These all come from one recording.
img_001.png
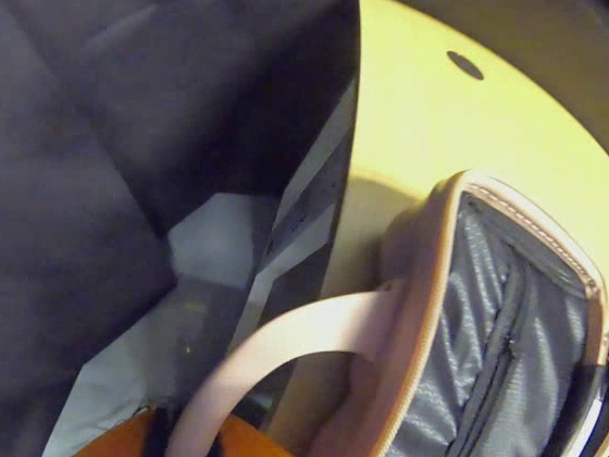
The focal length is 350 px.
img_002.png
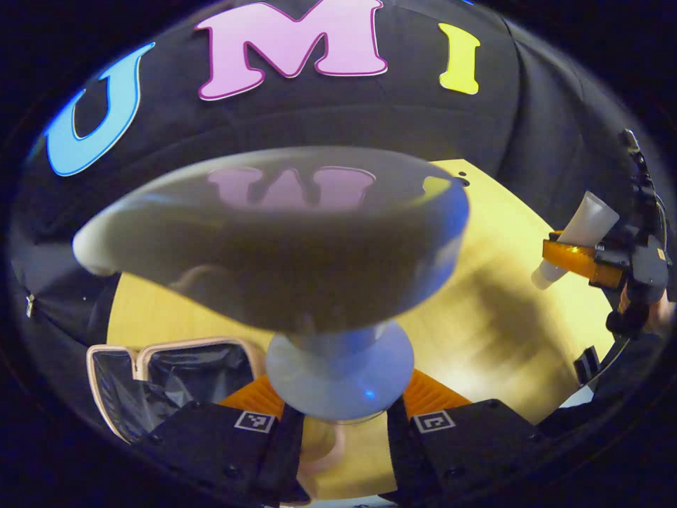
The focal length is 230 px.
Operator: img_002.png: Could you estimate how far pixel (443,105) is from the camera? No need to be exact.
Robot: 41 centimeters
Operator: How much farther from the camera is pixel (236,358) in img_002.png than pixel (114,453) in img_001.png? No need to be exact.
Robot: 19 centimeters
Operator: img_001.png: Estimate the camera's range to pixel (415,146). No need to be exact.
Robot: 28 centimeters
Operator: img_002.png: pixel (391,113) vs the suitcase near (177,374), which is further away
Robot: pixel (391,113)
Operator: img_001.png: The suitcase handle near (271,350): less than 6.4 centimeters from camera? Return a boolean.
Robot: false
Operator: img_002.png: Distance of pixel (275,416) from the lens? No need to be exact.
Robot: 7 centimeters
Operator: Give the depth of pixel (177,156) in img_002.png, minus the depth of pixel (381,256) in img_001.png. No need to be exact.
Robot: 14 centimeters
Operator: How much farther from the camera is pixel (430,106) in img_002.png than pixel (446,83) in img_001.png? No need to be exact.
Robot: 6 centimeters
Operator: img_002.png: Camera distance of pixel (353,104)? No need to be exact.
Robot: 39 centimeters
